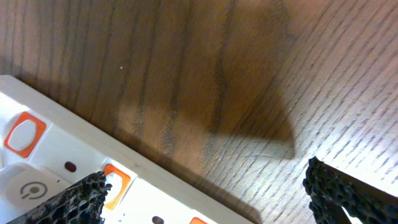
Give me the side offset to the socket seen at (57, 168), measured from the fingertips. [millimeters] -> Left: 74 mm.
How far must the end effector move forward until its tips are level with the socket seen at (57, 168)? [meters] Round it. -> 0.01 m.
